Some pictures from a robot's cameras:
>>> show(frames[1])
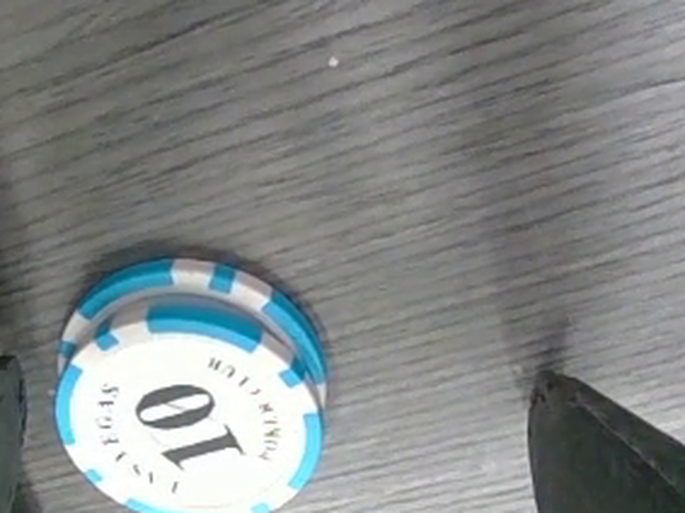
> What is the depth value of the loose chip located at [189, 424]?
154 millimeters
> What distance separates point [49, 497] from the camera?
172 millimeters
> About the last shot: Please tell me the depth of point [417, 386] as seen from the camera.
156 millimeters
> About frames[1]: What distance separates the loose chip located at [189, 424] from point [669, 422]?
71 millimeters
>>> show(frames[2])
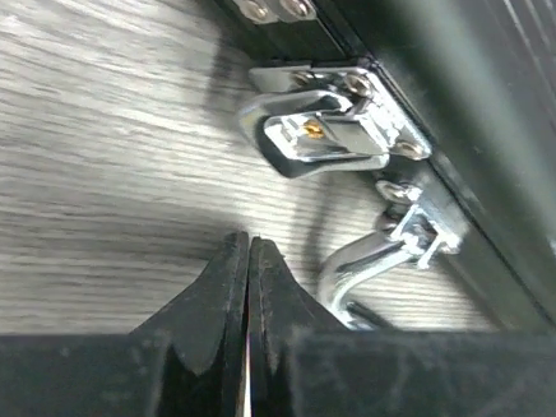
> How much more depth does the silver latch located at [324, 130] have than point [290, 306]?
25 millimeters
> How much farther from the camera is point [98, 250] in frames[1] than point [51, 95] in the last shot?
31 millimeters
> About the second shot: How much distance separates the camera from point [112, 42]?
121 millimeters
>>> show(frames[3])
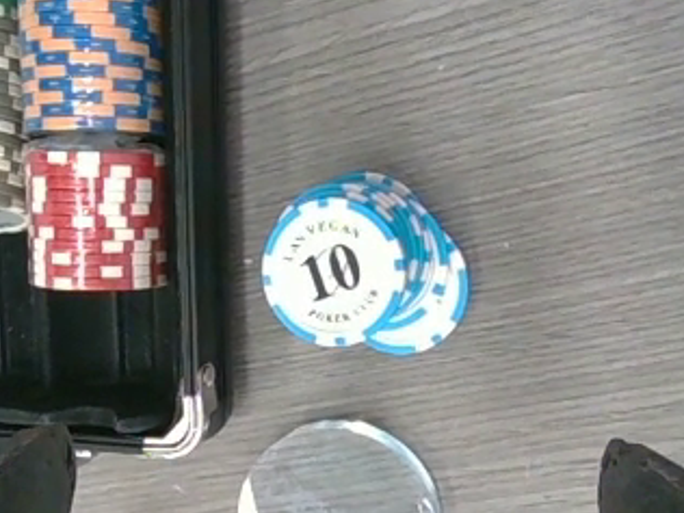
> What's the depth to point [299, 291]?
255 millimeters
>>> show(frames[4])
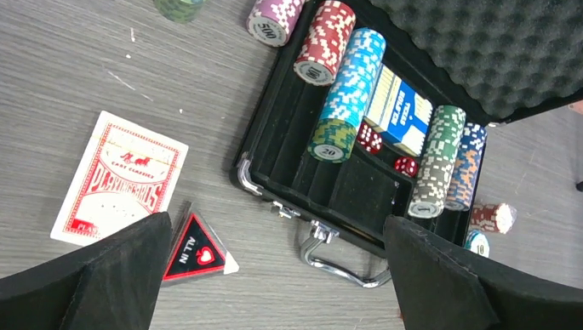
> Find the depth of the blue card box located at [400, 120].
399 millimeters
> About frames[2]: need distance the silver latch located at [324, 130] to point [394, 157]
21 millimeters
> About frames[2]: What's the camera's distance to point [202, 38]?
133 millimeters
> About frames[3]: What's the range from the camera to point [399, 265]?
247 millimeters
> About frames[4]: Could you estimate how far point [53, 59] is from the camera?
252 millimeters
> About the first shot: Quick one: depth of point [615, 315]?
148 millimeters
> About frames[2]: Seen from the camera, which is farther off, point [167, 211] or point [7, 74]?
Point [167, 211]
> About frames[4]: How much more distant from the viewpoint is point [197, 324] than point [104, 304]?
202 millimeters
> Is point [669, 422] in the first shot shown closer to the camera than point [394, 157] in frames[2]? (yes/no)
No
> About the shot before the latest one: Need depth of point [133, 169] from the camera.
256 millimeters
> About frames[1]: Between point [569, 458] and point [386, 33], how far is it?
57 millimeters
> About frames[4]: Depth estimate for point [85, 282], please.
82 millimeters
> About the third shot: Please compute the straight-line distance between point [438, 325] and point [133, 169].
94 millimeters
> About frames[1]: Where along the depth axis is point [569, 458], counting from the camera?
129 millimeters
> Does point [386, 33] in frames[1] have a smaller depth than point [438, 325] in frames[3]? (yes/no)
Yes
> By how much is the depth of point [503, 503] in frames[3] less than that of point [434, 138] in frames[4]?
147 millimeters
